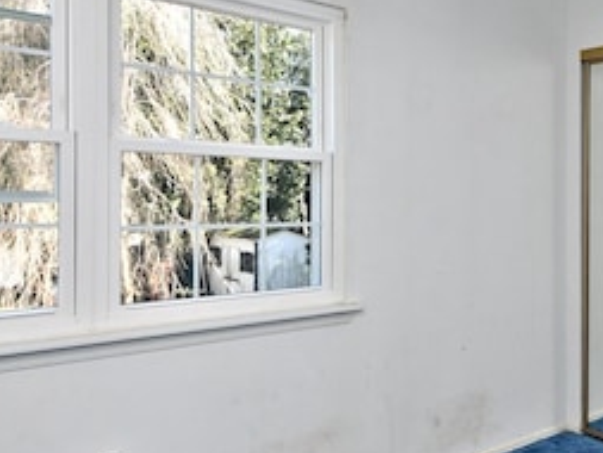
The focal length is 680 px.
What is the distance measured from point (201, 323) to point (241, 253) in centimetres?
34

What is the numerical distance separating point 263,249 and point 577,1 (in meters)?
2.27

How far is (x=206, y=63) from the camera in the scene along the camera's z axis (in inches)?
110

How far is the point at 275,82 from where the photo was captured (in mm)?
2926

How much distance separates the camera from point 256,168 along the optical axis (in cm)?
289

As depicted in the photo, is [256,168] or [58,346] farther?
[256,168]

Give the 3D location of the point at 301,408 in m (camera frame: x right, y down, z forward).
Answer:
(0.03, 0.75, 2.91)

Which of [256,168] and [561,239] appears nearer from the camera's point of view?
[256,168]

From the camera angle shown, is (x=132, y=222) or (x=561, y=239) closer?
(x=132, y=222)

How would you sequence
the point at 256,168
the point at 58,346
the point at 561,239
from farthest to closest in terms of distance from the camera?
1. the point at 561,239
2. the point at 256,168
3. the point at 58,346

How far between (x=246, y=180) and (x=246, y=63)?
472mm

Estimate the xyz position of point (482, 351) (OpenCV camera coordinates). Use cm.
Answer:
(94, 64, 340)

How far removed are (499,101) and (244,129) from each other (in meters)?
1.38

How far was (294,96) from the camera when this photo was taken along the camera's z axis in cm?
297

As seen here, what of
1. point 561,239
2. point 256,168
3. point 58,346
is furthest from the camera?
point 561,239

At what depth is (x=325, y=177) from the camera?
2.98 metres

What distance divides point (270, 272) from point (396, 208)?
25.1 inches

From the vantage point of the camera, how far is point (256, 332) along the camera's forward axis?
2.81 meters

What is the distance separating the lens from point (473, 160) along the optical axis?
3.33 metres

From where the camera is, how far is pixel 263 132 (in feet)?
9.49

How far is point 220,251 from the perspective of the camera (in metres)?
2.83

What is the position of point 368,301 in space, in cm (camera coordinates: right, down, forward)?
(31, 33, 306)

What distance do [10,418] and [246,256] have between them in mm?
936
